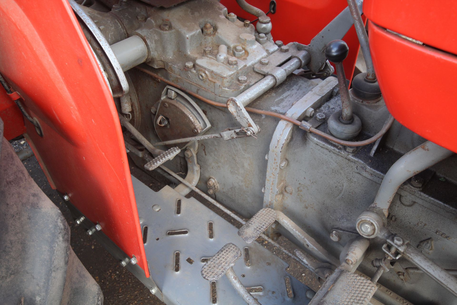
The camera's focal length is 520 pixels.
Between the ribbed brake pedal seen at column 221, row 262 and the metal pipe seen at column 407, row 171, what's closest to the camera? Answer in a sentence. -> The closer one is the metal pipe.
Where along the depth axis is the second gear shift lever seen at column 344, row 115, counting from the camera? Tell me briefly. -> About 3.7 ft from the camera.
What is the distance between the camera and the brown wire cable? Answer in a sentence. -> Its depth is about 3.9 ft.
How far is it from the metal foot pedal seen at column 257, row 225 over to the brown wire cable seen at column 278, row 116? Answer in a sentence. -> My estimate is 0.9 ft.
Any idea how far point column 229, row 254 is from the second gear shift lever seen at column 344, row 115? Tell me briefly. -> approx 1.3 ft
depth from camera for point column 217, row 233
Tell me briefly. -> About 4.6 ft.
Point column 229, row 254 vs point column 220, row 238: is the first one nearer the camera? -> yes
